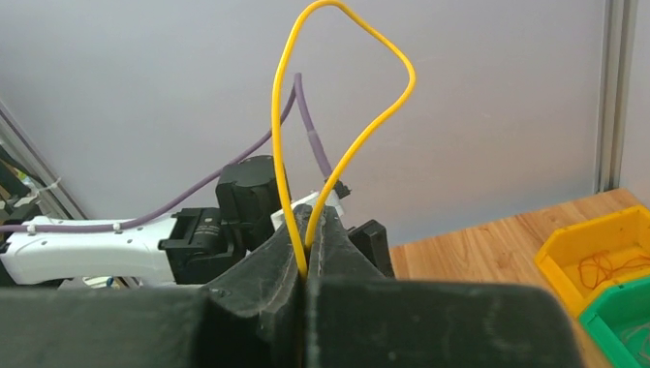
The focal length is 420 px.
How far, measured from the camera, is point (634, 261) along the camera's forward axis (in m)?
0.660

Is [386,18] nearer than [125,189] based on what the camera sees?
Yes

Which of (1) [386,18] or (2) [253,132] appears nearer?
(1) [386,18]

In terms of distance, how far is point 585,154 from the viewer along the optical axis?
0.795 metres

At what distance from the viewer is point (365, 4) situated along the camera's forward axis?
0.627 meters

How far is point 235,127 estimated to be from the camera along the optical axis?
2.428 feet

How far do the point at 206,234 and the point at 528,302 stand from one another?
42.0 centimetres

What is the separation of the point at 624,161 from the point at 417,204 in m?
0.393

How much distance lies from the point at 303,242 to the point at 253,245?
32.4 centimetres

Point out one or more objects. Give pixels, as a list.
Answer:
- yellow cable [347,50]

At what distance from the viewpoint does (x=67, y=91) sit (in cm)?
69.1

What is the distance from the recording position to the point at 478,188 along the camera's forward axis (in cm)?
83.3

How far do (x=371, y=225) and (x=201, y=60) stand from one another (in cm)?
43.6

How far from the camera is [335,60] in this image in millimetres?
676

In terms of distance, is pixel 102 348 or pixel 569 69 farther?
pixel 569 69

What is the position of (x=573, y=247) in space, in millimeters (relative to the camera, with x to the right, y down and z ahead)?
(407, 103, 678)

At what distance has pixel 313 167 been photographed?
789 millimetres

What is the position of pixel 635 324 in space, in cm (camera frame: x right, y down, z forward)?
(43.5, 19.7, 58.3)
